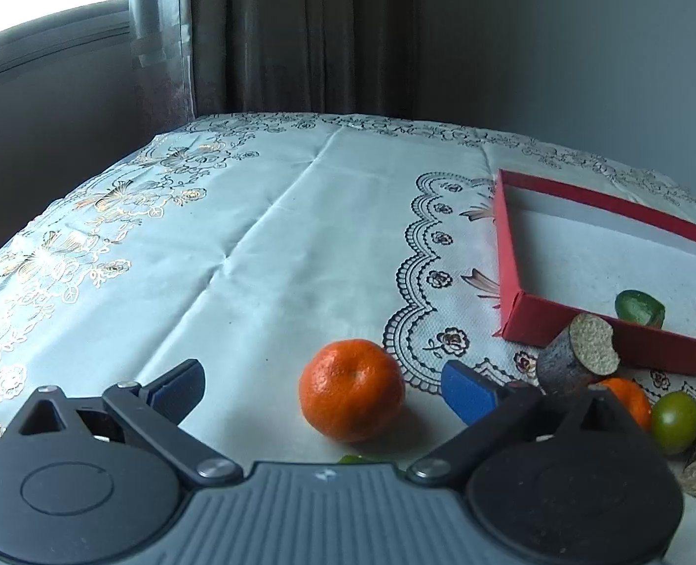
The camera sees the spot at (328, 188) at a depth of 337 millimeters.
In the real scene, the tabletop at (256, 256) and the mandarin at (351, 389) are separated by 145 millimeters, point to point.
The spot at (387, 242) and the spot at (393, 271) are 35 millimeters apart.
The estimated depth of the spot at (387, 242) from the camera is 270 millimeters.
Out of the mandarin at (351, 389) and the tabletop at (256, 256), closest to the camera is the mandarin.
